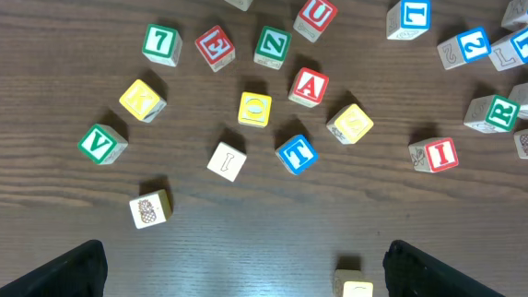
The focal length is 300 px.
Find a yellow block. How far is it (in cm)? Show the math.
Pixel: (255, 102)
Opposite edges: (252, 125), (257, 94)
Apparent size = sqrt((257 - 252)**2 + (125 - 94)**2) = 31 px
Actual size ~ 3.1 cm
Depth = focal length * actual size / apparent size = 300 * 3.1 / 31 = 30.0 cm
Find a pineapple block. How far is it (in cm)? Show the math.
Pixel: (149, 207)
Opposite edges: (133, 215), (169, 204)
Apparent size = sqrt((169 - 133)**2 + (215 - 204)**2) = 38 px
Actual size ~ 3.7 cm
Depth = focal length * actual size / apparent size = 300 * 3.7 / 38 = 29.2 cm
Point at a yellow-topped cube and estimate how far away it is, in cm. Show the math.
Pixel: (141, 100)
Opposite edges: (128, 89), (157, 115)
Apparent size = sqrt((157 - 128)**2 + (115 - 89)**2) = 39 px
Actual size ~ 3.7 cm
Depth = focal length * actual size / apparent size = 300 * 3.7 / 39 = 28.5 cm
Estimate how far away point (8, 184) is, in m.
0.32
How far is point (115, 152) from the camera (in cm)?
30.9
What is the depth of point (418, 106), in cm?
33.0
